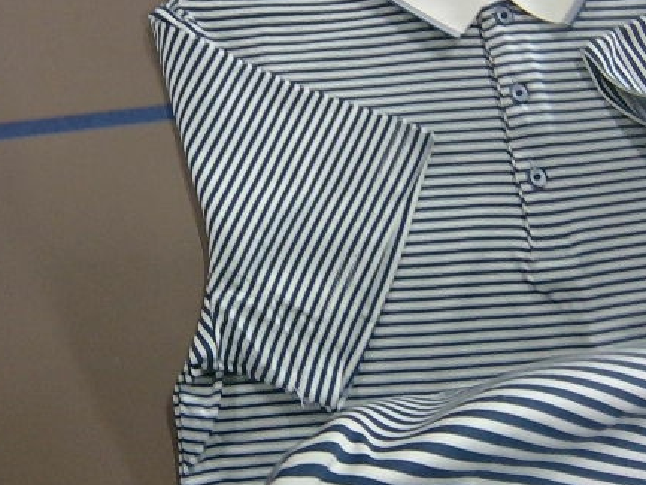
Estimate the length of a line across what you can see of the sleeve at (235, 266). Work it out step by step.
Actual size ~ 17.5 cm
Endpoints: (203, 370), (292, 82)
Apparent size = sqrt((292 - 203)**2 + (370 - 82)**2) = 301 px
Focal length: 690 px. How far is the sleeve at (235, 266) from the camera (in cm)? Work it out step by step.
Distance from the camera = focal length * actual size / apparent size = 690 * 17.5 / 301 = 40.1 cm
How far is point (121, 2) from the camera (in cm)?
42.9
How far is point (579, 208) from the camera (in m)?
0.40
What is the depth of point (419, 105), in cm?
41.5
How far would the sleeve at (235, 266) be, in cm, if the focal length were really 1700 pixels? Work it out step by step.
Distance from the camera = focal length * actual size / apparent size = 1700 * 17.5 / 301 = 98.8 cm
